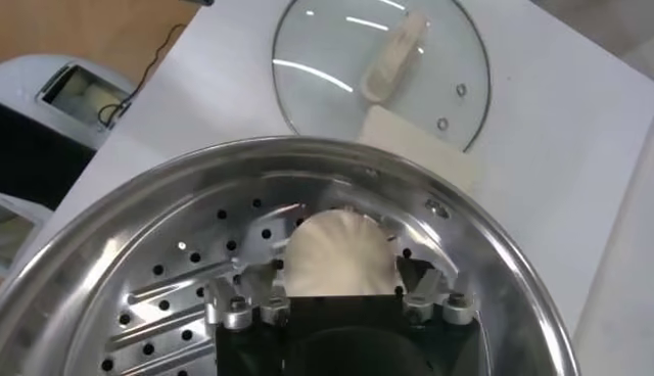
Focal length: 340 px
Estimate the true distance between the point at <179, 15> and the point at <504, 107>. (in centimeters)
around 111.1 cm
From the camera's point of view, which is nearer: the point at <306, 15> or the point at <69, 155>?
the point at <306, 15>
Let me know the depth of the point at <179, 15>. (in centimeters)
around 112.2 cm
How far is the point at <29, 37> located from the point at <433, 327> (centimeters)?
around 143.2 cm
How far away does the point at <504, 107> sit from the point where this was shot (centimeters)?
around 44.5 cm
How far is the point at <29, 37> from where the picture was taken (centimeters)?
around 103.8 cm
